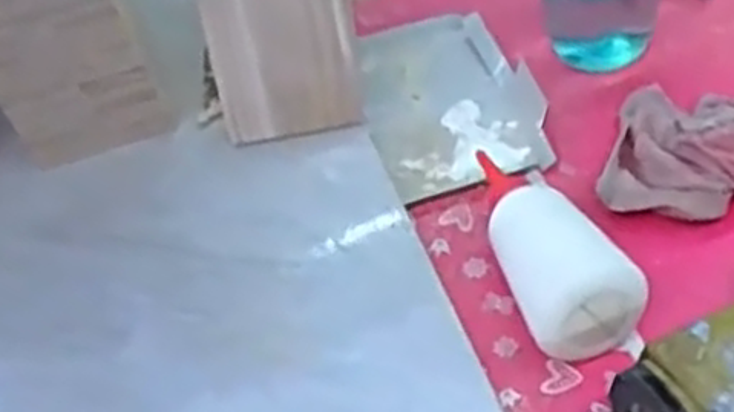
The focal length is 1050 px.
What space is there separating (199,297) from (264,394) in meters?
0.077

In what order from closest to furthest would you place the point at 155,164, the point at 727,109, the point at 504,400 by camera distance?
the point at 504,400, the point at 727,109, the point at 155,164

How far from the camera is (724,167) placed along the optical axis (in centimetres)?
61.6

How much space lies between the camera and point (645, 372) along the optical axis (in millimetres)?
488

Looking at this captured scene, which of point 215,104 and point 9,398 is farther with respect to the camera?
point 215,104

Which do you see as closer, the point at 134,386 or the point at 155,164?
the point at 134,386

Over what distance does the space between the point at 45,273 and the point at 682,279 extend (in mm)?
378

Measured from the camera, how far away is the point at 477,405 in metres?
0.550

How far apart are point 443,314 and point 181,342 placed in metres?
0.149

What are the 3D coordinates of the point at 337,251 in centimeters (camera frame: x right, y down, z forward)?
(-1.6, 2.7, 62.9)

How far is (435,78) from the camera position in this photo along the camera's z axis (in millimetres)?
739

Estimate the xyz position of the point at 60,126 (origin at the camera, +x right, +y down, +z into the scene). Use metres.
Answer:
(-0.192, -0.050, 0.698)

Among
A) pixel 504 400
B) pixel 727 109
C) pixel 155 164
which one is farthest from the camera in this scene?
pixel 155 164

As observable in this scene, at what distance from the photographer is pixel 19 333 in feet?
2.079

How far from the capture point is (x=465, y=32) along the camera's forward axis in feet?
2.467

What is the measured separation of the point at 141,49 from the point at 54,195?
4.31 inches

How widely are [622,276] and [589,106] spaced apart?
191 millimetres

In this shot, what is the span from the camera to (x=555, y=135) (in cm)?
68.6

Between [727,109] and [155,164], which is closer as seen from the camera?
[727,109]

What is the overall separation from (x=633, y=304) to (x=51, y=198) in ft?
1.239

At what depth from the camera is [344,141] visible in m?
0.698

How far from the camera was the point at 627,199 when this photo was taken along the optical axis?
0.633m

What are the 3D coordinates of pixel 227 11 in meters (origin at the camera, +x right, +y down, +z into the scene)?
(-0.086, -0.122, 0.685)
